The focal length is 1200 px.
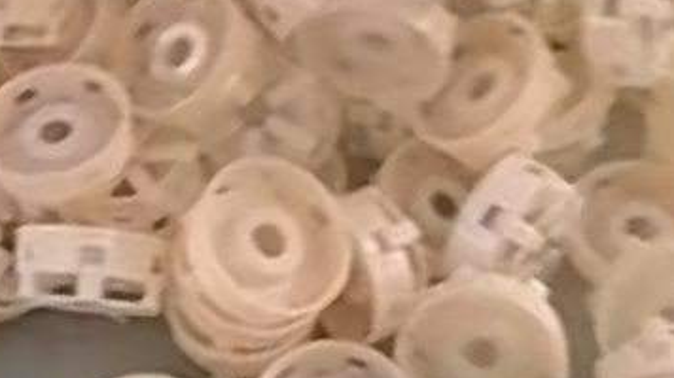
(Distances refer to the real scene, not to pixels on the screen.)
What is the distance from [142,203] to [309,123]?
0.09 m

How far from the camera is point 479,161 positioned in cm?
53.8

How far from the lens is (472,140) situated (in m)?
0.53

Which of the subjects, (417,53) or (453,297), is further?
(417,53)

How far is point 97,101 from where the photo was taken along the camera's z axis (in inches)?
21.31

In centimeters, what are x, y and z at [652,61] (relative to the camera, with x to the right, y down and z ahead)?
(13.8, -5.6, 54.3)

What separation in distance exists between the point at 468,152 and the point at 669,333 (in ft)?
0.37

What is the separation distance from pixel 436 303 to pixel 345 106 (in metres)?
0.12

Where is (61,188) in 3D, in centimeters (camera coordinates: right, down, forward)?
(-11.7, 0.0, 50.2)

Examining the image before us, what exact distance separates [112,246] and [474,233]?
0.508 feet

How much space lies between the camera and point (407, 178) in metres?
0.56

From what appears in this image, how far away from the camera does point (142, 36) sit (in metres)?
0.56

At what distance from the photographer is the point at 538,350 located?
51.5cm

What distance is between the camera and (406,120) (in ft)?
1.89

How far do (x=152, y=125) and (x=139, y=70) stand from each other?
3.0 centimetres

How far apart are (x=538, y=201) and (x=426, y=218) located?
0.06 m

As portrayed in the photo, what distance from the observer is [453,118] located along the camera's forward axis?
55.6cm

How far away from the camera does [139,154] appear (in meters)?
0.54

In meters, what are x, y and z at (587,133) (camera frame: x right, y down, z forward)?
(0.116, -0.026, 0.573)
